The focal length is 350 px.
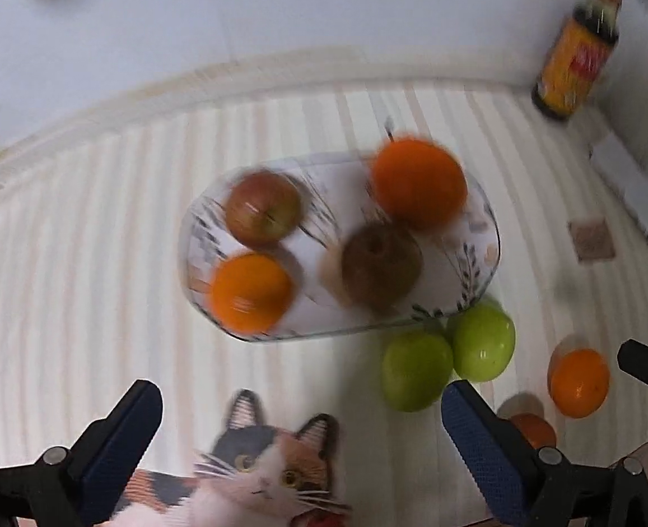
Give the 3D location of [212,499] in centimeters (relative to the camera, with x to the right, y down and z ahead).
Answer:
(-9.1, 19.6, 22.8)

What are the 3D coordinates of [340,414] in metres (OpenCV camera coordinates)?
(0.014, 0.119, 0.254)

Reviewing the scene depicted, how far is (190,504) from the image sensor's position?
0.226 metres

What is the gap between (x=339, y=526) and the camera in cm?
20.9

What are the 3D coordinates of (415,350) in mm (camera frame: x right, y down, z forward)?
(64, 59, 229)

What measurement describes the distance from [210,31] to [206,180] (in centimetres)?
16.2

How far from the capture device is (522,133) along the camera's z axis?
13.74 inches

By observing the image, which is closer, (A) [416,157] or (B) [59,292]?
(A) [416,157]

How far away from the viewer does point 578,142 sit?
34.9 centimetres

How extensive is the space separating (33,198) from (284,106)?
357mm

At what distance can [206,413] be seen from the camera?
0.255 meters

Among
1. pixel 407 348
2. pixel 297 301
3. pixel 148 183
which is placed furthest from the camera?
pixel 148 183

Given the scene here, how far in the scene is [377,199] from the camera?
27.2cm

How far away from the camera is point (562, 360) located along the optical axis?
0.244 meters

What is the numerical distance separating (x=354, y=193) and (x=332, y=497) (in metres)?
0.263

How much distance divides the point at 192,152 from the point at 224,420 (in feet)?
0.899

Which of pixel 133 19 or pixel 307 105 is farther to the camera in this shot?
pixel 307 105

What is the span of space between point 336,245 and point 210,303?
118mm

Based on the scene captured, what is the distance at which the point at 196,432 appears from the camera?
0.249 meters

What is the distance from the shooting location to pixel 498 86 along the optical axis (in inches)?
14.64

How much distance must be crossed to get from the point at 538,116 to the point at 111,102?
0.535m

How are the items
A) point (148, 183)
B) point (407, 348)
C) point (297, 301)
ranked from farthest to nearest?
1. point (148, 183)
2. point (297, 301)
3. point (407, 348)

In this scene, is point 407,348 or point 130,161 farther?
point 130,161
